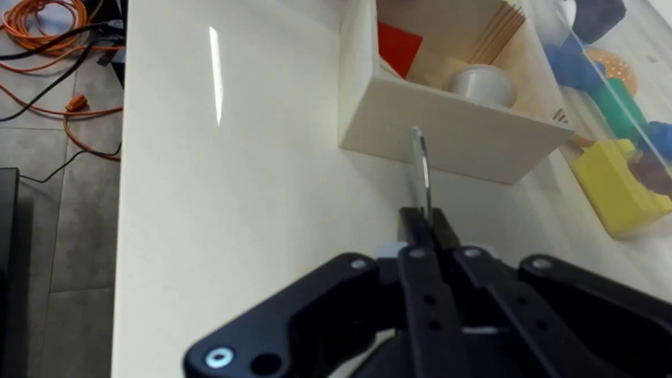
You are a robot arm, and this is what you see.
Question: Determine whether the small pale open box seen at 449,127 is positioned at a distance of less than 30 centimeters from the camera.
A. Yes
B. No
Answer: A. Yes

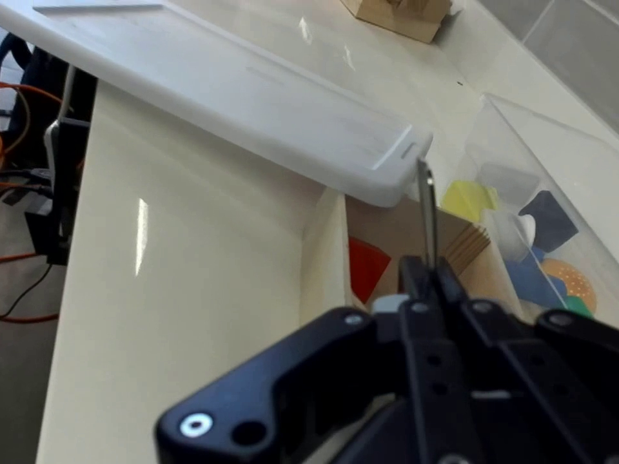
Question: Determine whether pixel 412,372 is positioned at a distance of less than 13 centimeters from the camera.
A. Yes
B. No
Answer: A. Yes

